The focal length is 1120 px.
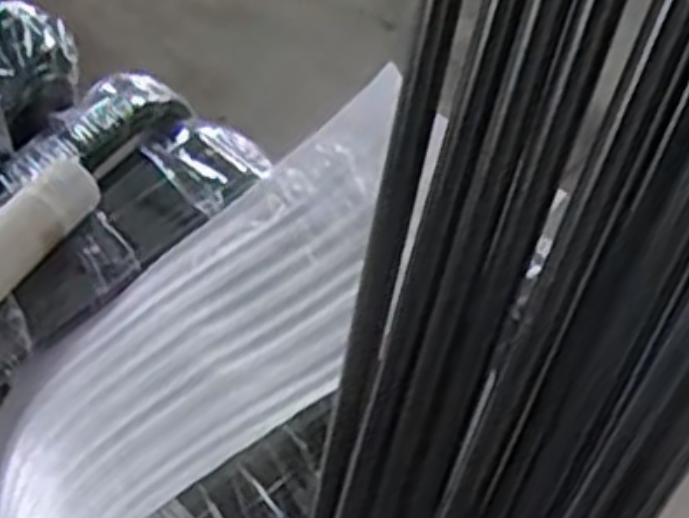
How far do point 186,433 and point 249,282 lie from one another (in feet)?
0.36

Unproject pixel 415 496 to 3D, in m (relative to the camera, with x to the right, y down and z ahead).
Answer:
(0.021, 0.070, 0.333)

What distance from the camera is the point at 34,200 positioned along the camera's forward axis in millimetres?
634

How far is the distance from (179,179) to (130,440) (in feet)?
0.64

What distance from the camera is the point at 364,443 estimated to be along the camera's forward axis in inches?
13.18

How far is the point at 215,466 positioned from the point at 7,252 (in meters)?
0.18

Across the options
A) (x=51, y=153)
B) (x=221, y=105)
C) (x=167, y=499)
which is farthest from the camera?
(x=221, y=105)

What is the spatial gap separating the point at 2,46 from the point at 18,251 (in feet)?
0.66

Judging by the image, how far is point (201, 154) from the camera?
2.371ft

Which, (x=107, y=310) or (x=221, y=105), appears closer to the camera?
(x=107, y=310)

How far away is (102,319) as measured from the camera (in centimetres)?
62.9

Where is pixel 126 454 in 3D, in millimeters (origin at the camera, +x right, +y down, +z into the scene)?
(-110, 98, 557)

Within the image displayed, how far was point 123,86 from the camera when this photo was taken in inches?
29.18

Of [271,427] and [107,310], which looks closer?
[271,427]

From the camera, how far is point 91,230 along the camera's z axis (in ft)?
2.20

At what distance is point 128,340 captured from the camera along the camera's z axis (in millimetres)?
614

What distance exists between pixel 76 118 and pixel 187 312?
19.1cm

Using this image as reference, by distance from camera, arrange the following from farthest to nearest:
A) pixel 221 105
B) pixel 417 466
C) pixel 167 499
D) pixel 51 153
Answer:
1. pixel 221 105
2. pixel 51 153
3. pixel 167 499
4. pixel 417 466

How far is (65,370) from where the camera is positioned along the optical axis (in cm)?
61.1

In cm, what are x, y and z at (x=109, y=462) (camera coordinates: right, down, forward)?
(-11.8, 10.3, 55.7)

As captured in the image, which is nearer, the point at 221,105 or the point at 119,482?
the point at 119,482

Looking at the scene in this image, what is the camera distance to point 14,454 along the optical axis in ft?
1.94

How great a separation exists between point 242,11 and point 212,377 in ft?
5.46
